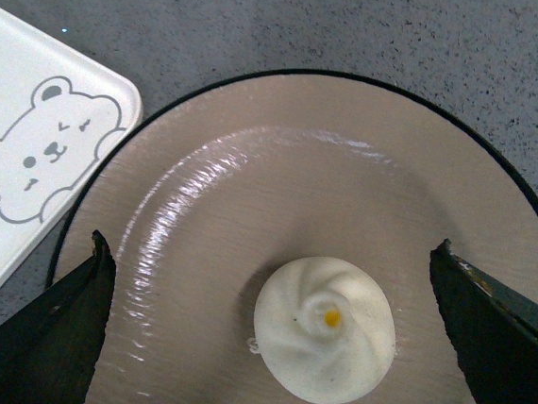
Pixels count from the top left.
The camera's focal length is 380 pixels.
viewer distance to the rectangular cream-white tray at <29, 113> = 28.8 cm.
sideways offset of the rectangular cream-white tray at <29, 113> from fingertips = Left 16.7 cm.
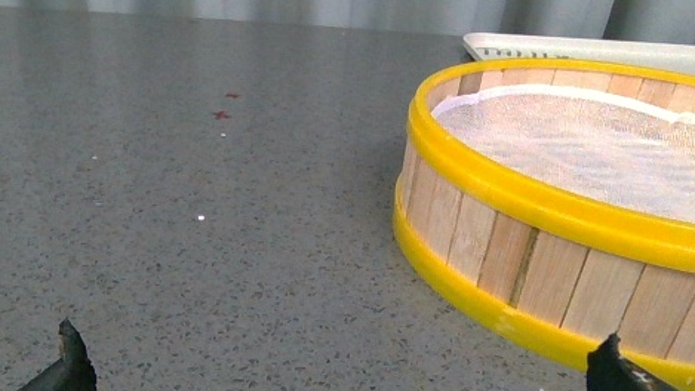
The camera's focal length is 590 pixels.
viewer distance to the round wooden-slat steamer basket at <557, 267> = 21.8 cm.
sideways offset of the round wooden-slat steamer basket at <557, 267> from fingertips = Right 9.3 cm.
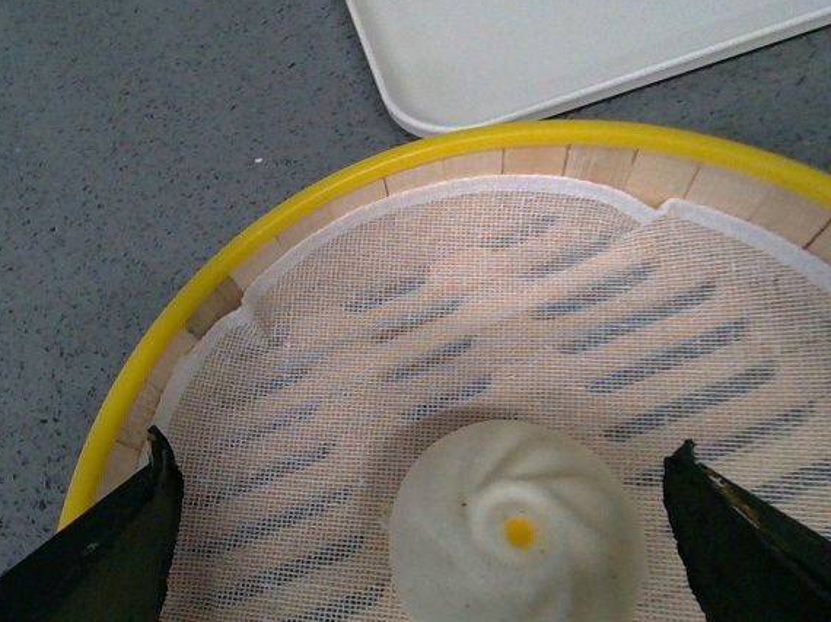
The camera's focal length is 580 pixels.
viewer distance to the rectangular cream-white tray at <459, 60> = 25.8 cm.
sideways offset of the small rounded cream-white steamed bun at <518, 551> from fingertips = Right 2.2 cm.
